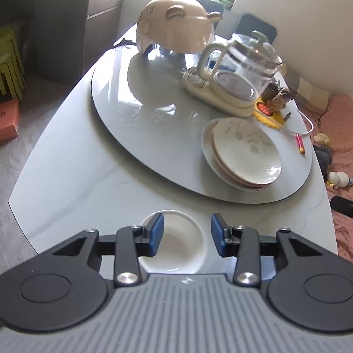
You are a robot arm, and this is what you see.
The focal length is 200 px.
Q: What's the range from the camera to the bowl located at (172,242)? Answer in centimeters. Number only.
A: 36.2
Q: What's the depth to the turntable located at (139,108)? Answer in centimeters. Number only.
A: 48.6
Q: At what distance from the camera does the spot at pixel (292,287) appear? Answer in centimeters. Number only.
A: 5.0
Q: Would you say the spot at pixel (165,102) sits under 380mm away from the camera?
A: nope
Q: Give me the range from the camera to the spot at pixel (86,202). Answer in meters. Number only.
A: 0.355
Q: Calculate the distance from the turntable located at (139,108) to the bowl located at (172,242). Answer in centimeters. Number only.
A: 32.4
